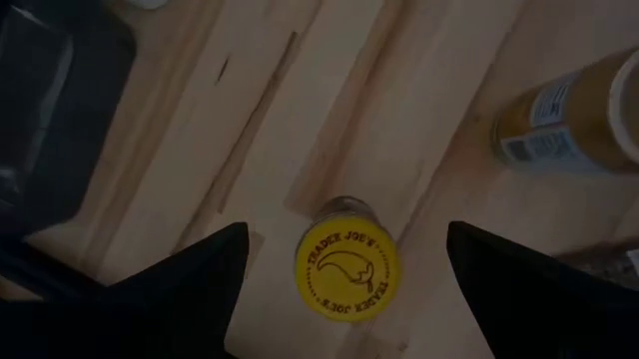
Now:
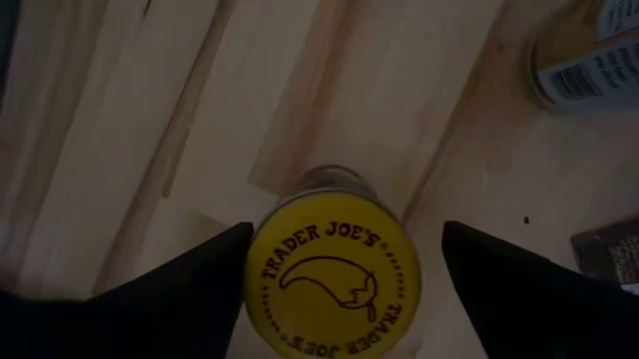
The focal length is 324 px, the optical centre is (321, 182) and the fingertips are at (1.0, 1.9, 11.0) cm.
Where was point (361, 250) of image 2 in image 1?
[364, 248]
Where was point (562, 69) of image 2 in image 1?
[513, 141]
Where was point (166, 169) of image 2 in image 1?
[222, 191]
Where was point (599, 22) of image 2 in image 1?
[530, 117]
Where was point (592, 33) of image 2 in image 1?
[527, 122]
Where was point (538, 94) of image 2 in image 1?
[501, 155]
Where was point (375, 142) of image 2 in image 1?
[382, 181]
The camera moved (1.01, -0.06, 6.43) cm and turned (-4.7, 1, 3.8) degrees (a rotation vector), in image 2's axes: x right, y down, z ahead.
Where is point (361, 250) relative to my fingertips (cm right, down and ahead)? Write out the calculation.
Same point in image 1: (364, 248)
Lens distortion: small
With the camera's turn undone = (364, 248) rotated by (4.7, -1, -3.8) degrees = (361, 218)
Parallax in y = 218 - 250 = -32 px
Pixels from centre = 218 - 182 = 36 px
Depth = (focal length × move down - pixels from centre × move ahead) / parallax = (324 × (-0.06) - 36 × 6.43) / (-32) = (-19.44 - 231.48) / (-32) = -250.92 / (-32) = 7.8 cm
Right of the camera = (x - centre x) × depth / focal length = (361 - 321) × 7.8 / 324 = 1.0 cm
Down from the camera = (y - centre y) × depth / focal length = (250 - 182) × 7.8 / 324 = 1.6 cm
Offset = (right, down, depth) - fingertips = (1.0, 1.6, 7.8) - (1.0, 1.9, 11.0) = (0.0, -0.3, -3.2) cm
Would closing now pinch that exact spot? maybe
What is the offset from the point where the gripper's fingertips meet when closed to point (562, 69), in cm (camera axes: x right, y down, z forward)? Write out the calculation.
Same point in image 1: (513, 141)
Lens distortion: small
With the camera's turn undone = (513, 141) rotated by (4.7, -1, -3.8) degrees = (504, 102)
Parallax in x = 504 - 562 = -58 px
Pixels from centre = 504 - 321 = 183 px
Depth = (focal length × move right - pixels from centre × move ahead) / parallax = (324 × 1.01 - 183 × 6.43) / (-58) = (327.24 - 1176.69) / (-58) = -849.45 / (-58) = 14.6 cm
Right of the camera ≈ 11.0 cm
Down from the camera ≈ -5.2 cm
Offset = (right, down, depth) - fingertips = (11.0, -5.2, 14.6) - (1.0, 1.9, 11.0) = (10.0, -7.1, 3.6) cm
Would closing now pinch that exact spot? no
